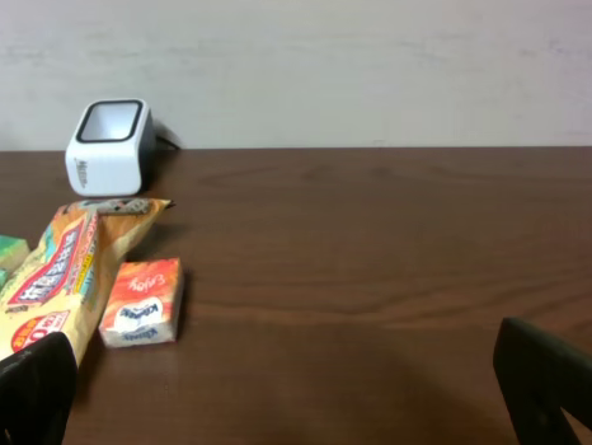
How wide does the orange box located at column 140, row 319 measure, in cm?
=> 5.3 cm
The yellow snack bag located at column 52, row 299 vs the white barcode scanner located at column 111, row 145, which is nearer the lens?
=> The yellow snack bag
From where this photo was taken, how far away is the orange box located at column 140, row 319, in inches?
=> 11.6 in
